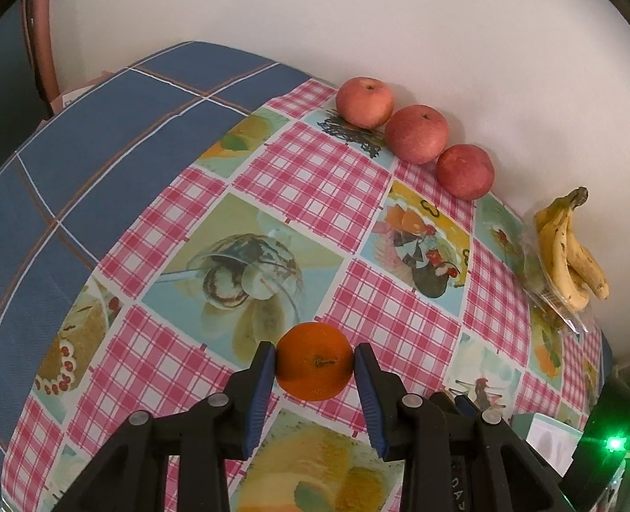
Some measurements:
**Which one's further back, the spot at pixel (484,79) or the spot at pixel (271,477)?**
the spot at pixel (484,79)

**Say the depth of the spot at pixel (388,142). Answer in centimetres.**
approx. 30.5 centimetres

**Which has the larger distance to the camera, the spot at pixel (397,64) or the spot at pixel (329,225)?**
the spot at pixel (397,64)

